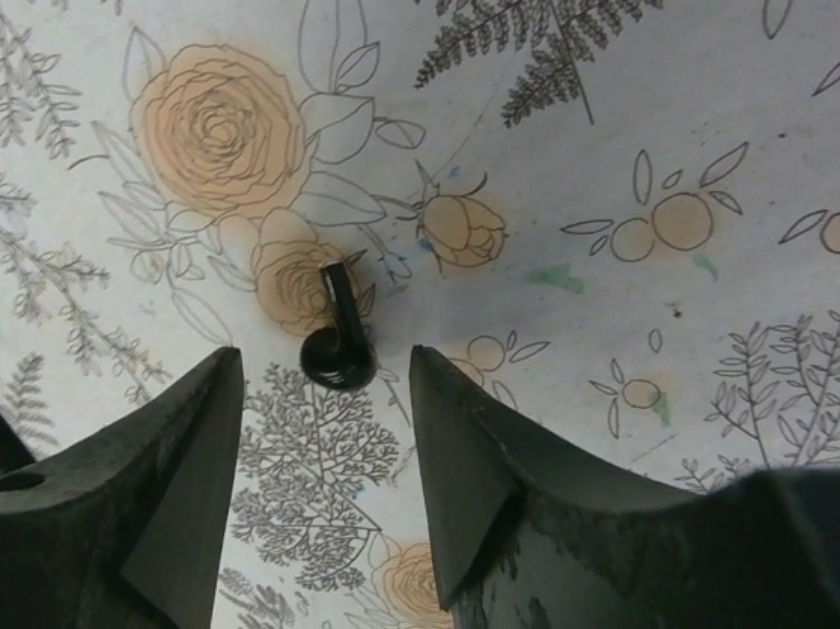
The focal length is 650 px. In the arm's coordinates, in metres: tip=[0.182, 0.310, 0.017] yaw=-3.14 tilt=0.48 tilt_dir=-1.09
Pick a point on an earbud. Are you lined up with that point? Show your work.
Earbud: pixel (339, 343)
Going straight down, the gripper lands at: (333, 340)
Offset right in the image ~ 0.002 m
Offset up in the image ~ -0.001 m
Image right, in the arm's axes = (cos(yaw), sin(yaw)) = (cos(-3.14), sin(-3.14)) = (-1.000, -0.002)
Image up, in the arm's axes = (-sin(yaw), cos(yaw)) = (0.002, -1.000)
Move = offset right * image right + offset up * image up = 0.002 * (-1.000, -0.002) + (-0.001) * (0.002, -1.000) = (-0.002, 0.001) m
Goal = tip + move = (0.182, 0.310) + (-0.002, 0.001) = (0.180, 0.311) m
Length of the move = sqrt((-0.002)**2 + 0.001**2) = 0.002 m
Lined up (within 0.02 m)? 0.002 < 0.02, so yes
